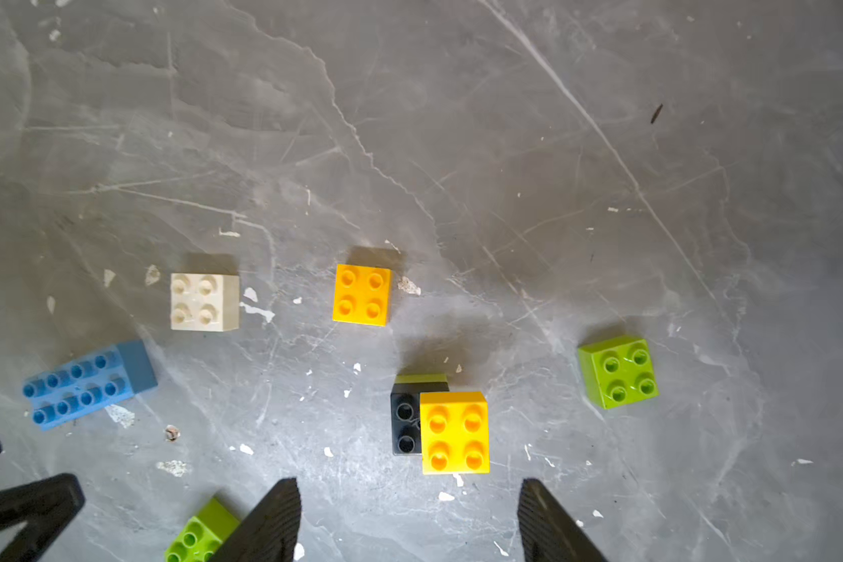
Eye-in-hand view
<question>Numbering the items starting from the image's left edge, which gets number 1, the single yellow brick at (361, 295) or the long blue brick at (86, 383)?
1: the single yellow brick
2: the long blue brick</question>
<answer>2</answer>
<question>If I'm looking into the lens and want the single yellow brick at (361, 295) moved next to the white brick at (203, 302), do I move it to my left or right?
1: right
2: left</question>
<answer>1</answer>
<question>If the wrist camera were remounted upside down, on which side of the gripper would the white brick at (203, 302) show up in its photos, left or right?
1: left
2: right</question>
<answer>2</answer>
